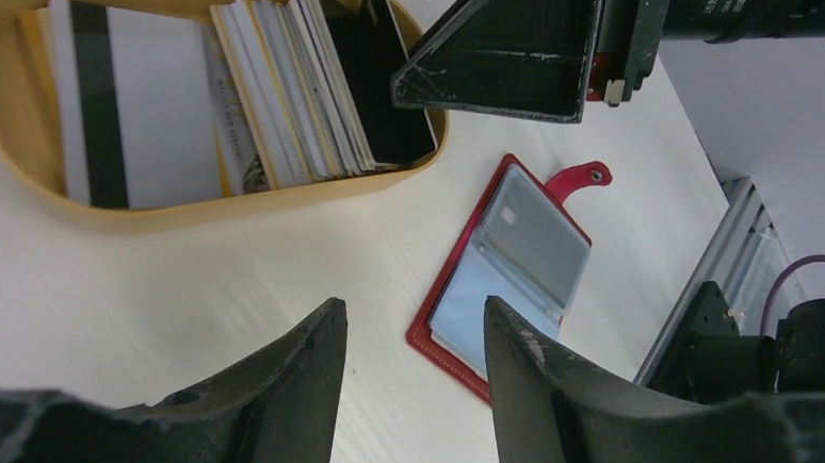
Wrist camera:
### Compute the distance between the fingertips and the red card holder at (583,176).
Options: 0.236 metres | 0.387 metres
0.236 metres

